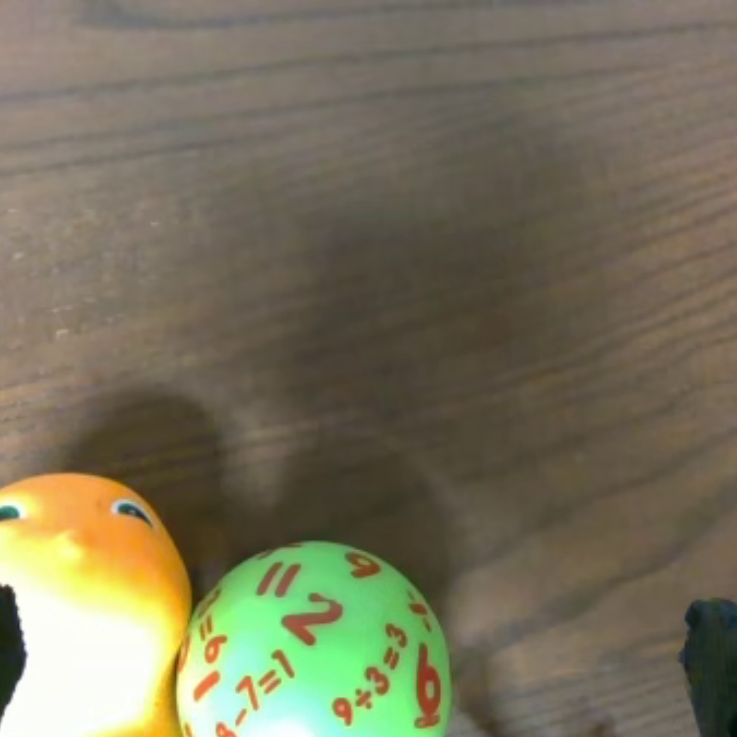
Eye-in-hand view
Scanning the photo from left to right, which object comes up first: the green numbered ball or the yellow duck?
the yellow duck
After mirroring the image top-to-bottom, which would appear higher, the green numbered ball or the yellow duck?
the green numbered ball
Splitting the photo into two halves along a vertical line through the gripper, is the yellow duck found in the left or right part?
left
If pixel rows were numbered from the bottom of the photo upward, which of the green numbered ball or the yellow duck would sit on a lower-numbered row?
the green numbered ball
